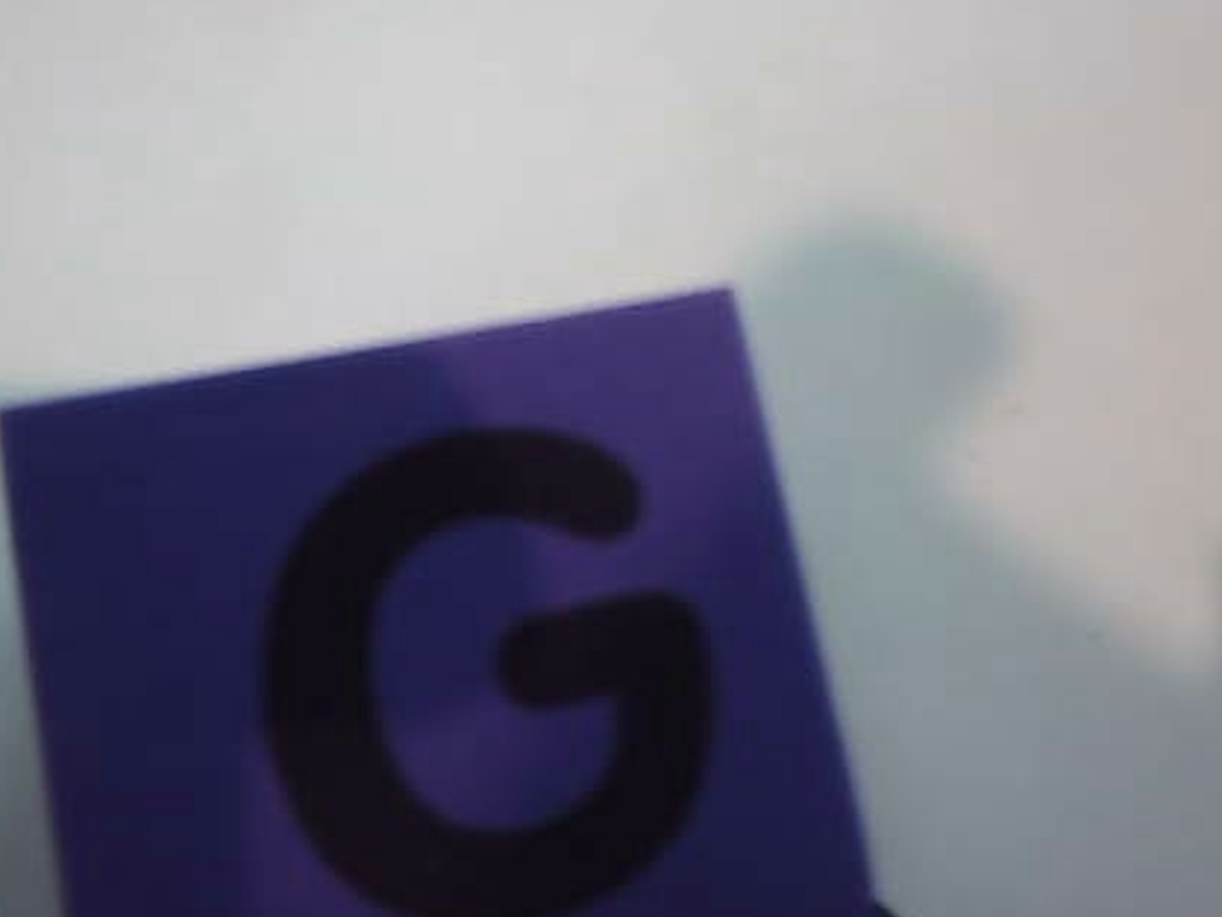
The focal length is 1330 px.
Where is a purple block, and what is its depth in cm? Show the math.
Location: (453, 803)
Opposite edges: (54, 798), (822, 669)
Size in pixels = sqrt((822 - 54)**2 + (798 - 669)**2) = 779 px
Real size ~ 5.0 cm
Depth = focal length * real size / size in pixels = 1330 * 5.0 / 779 = 8.5 cm
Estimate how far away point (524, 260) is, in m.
0.148
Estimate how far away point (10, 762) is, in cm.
12.8
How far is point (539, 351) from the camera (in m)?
0.093
